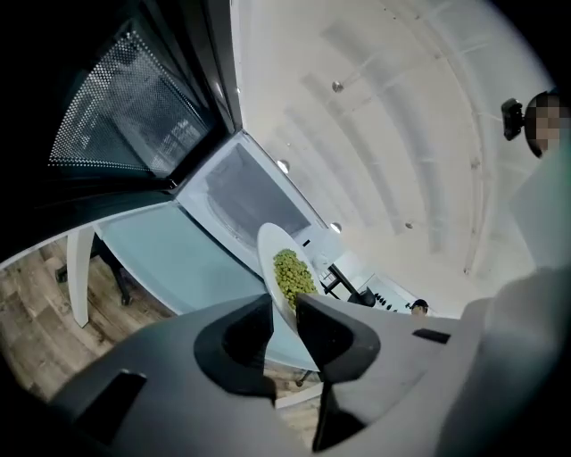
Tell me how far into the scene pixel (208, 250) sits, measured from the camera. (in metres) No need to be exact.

It's 0.3 meters away.

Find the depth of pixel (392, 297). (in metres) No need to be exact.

About 4.0 meters.

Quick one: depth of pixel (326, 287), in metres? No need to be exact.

That's 1.4 meters.

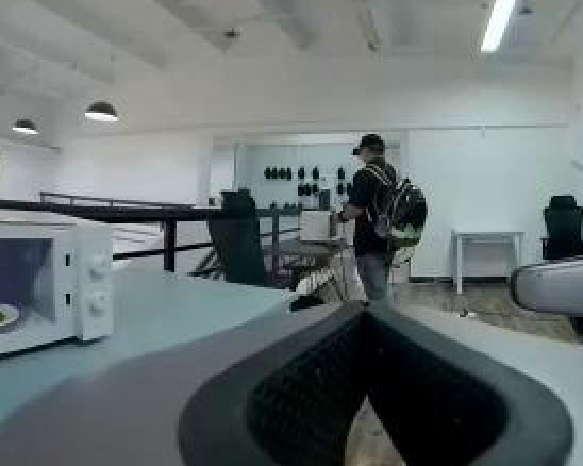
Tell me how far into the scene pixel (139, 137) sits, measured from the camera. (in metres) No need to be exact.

It's 6.0 meters away.

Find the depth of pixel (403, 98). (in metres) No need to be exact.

About 4.3 meters.

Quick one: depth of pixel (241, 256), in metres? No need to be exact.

That's 2.2 meters.

